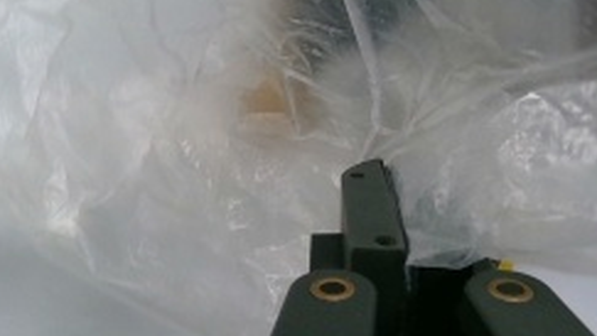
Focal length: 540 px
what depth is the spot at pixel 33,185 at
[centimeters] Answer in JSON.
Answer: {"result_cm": 15.2}
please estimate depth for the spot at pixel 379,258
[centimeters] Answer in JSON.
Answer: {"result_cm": 8.2}
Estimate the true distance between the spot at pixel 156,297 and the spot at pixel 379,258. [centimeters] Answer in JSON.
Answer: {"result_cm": 7.6}
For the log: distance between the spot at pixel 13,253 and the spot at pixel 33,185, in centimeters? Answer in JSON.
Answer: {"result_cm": 2.0}
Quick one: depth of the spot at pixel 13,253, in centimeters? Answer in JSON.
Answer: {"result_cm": 14.3}
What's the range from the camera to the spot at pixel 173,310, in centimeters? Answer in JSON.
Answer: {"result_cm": 13.6}
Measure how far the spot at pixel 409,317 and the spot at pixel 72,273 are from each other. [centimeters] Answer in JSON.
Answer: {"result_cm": 9.1}
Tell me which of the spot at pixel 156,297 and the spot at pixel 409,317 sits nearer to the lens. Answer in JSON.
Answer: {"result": "spot at pixel 409,317"}
